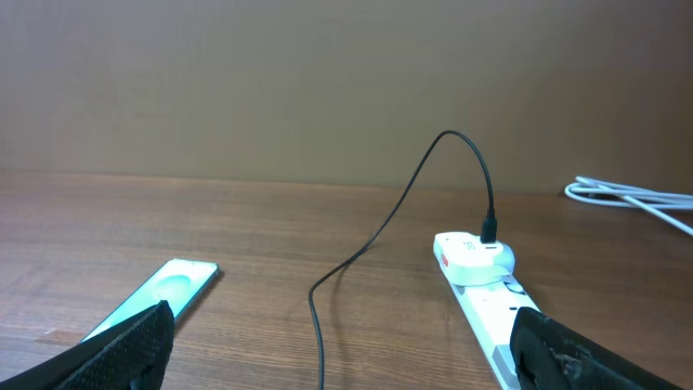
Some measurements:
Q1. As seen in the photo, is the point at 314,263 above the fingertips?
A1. Yep.

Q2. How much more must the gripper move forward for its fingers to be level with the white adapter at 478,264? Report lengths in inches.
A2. 8.4 in.

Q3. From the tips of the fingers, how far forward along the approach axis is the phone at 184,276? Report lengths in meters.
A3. 0.245 m.

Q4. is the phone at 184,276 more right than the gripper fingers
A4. Nope.

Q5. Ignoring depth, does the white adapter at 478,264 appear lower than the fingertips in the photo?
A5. Nope.

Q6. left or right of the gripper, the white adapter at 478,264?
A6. Right.

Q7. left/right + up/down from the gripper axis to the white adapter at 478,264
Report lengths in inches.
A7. 5.2 in to the right, 5.3 in down.

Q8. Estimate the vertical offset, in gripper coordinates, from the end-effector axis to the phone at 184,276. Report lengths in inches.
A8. 6.9 in down.

